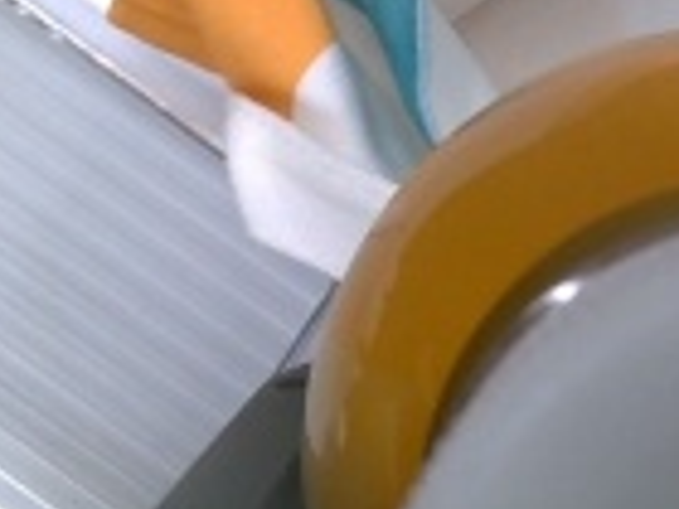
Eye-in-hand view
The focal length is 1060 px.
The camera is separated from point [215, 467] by 0.098 meters.
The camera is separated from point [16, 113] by 0.323 meters.
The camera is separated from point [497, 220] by 0.086 meters.
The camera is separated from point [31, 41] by 0.321 meters.
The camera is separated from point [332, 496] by 0.091 meters.
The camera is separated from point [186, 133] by 0.308 meters.
